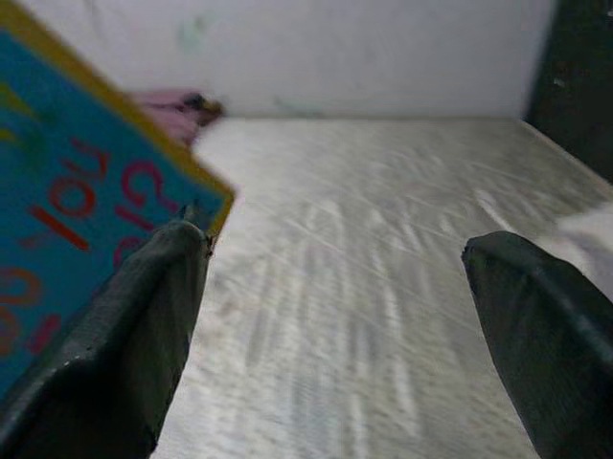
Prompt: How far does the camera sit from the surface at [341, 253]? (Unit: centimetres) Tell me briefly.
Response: Estimated at 74.5 cm.

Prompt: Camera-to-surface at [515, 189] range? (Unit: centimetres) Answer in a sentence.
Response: It's roughly 94.3 cm from the lens.

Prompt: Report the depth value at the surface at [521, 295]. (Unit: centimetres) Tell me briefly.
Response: Close to 7.7 cm.

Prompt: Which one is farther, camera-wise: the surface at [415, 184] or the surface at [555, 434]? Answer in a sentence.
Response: That would be the surface at [415, 184].

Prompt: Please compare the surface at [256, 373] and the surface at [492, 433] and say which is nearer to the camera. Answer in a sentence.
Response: The nearer one is the surface at [492, 433].

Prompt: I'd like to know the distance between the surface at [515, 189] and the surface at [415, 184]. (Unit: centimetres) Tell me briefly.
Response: Around 23.6 cm, point to point.

